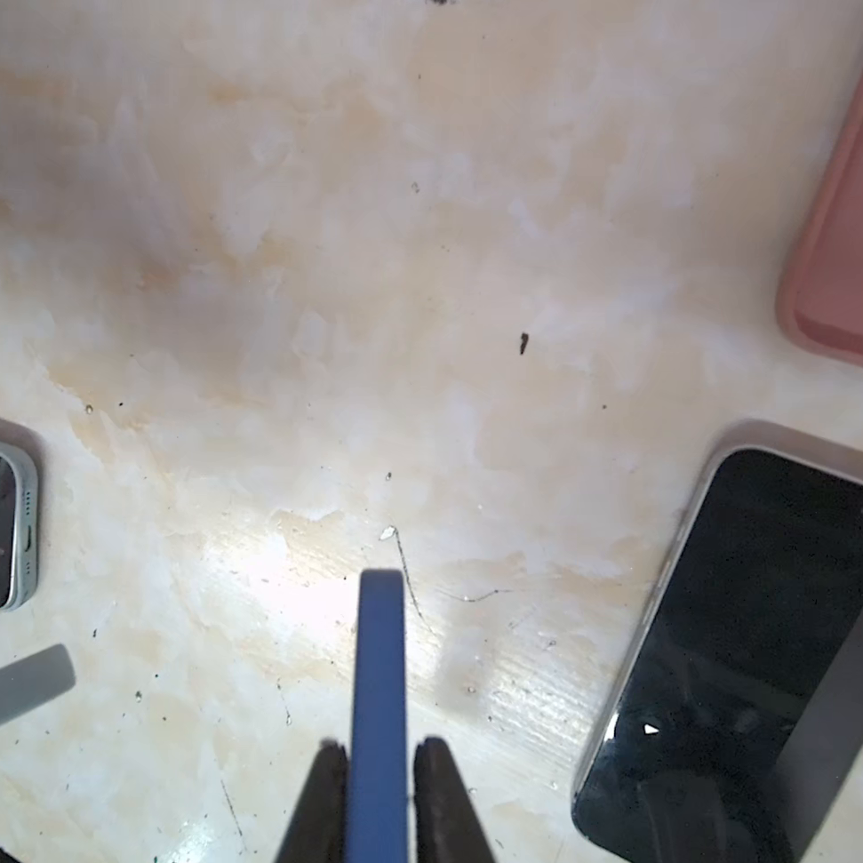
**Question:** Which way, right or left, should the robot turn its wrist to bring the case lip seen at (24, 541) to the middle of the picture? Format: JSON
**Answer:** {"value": "left"}

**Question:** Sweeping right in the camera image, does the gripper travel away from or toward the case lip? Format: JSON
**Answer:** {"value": "away from"}

